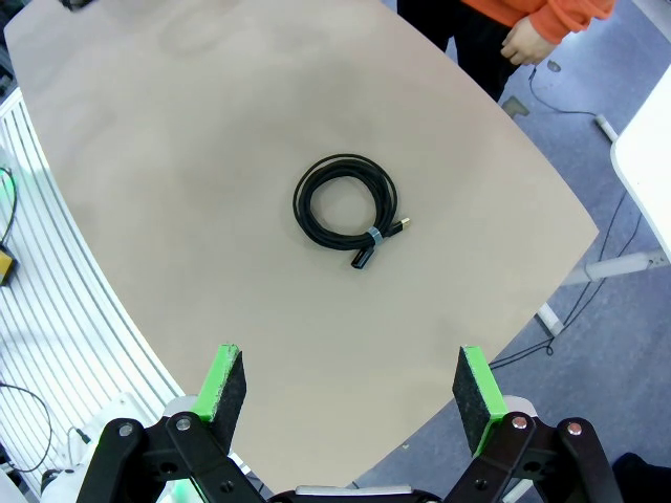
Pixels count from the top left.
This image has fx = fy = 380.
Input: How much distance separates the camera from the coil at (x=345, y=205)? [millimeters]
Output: roughly 482 mm
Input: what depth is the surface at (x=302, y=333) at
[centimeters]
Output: roughly 45.6 cm
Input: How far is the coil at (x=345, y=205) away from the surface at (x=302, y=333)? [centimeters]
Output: roughly 16.9 cm
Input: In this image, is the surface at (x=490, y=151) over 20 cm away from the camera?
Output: yes
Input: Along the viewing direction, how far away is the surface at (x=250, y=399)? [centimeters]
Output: roughly 44.1 cm
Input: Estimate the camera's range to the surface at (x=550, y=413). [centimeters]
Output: roughly 131.0 cm
